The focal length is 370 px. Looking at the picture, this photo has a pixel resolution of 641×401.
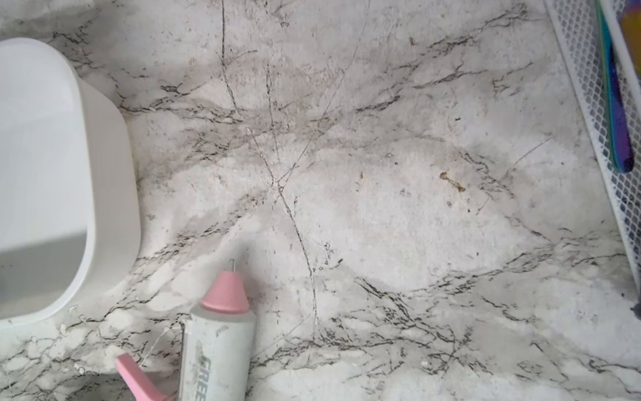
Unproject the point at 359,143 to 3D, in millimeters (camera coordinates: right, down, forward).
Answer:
(26, -36, 256)

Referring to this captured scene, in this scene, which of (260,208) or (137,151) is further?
(137,151)

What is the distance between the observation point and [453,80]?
0.826 ft

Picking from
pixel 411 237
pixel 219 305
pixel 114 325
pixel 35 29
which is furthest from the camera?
pixel 35 29

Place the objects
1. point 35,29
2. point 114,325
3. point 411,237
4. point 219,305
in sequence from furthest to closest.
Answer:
1. point 35,29
2. point 114,325
3. point 411,237
4. point 219,305

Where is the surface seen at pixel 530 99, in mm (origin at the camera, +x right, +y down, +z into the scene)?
(134, -60, 243)

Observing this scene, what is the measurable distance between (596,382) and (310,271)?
0.183m

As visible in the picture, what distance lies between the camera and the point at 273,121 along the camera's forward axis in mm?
267

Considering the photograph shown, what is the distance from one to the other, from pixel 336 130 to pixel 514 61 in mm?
122

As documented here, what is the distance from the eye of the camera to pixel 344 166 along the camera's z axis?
0.837 ft

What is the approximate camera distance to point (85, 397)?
262 millimetres

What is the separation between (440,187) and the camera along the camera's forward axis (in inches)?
9.60

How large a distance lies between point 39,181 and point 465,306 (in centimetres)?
33.2

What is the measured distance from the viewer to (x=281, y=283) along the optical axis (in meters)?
0.251

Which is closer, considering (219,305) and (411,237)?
(219,305)

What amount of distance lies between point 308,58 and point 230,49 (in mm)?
60

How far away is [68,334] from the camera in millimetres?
270

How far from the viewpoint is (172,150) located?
27.7 centimetres

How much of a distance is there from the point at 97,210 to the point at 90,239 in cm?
1.6

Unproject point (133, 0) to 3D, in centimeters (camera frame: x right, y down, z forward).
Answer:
(-14.8, -14.6, 29.8)

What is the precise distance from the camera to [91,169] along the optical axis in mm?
214

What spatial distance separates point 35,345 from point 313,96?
275 mm

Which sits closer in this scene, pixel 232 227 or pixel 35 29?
pixel 232 227
